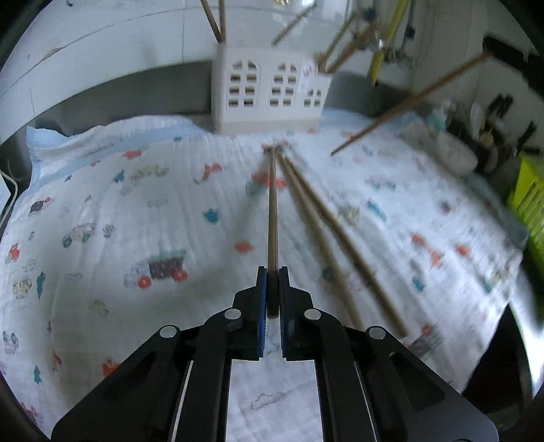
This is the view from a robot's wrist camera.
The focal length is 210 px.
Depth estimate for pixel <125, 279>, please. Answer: about 5.1 inches
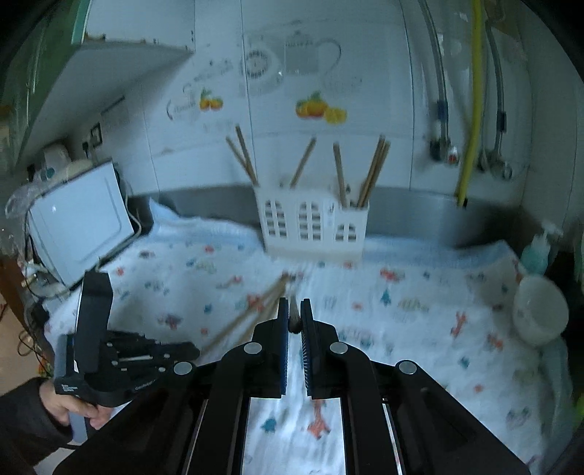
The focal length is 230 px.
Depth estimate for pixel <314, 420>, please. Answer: about 7.1 inches
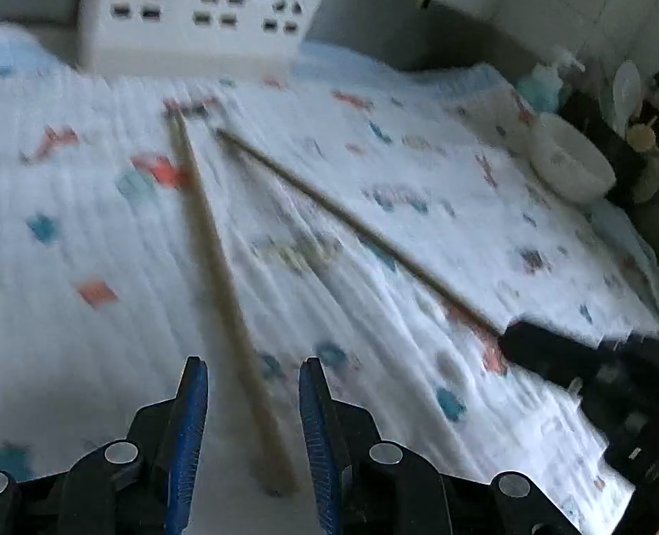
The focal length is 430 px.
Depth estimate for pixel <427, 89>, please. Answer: about 19.9 inches
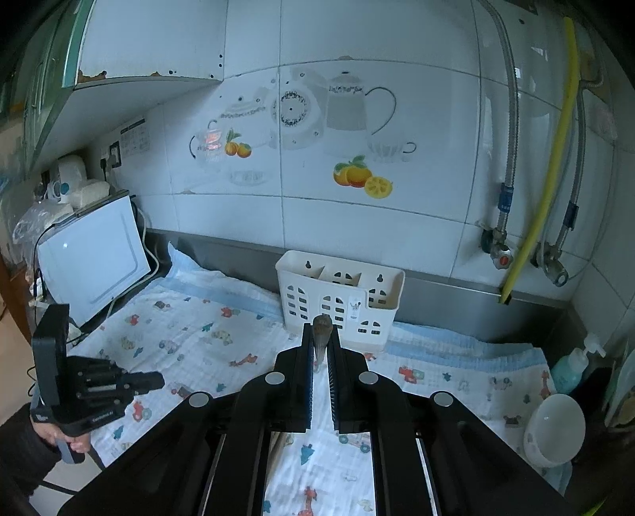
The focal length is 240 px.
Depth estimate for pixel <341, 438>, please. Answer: about 10.8 inches
